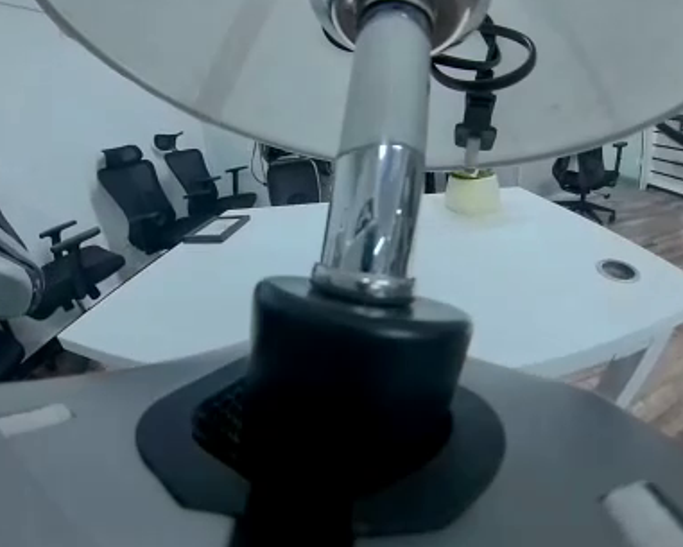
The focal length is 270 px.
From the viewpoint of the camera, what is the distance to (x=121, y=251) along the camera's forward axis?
67.46 inches

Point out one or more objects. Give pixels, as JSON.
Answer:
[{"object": "chrome stem", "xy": [371, 183]}]

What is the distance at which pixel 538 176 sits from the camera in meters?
2.201

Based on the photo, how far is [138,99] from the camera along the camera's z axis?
1644 mm

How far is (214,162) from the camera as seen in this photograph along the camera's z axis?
256.4 centimetres

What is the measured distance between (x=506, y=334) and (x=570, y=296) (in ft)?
0.363

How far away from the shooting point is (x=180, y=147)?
2208 mm

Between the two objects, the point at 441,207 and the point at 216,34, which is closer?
the point at 216,34

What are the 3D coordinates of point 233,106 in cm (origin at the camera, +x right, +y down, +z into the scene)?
(-5.8, -8.5, 11.8)

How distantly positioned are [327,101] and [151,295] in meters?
0.405

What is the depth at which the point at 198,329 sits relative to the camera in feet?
1.011

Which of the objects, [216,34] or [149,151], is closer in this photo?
[216,34]

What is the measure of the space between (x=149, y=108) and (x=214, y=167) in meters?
0.920

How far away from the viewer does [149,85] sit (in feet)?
0.308

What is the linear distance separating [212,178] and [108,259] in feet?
4.569

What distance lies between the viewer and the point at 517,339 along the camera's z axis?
0.796 ft

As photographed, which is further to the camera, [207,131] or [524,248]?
[207,131]

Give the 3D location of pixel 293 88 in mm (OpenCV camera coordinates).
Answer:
(-26, -95, 118)
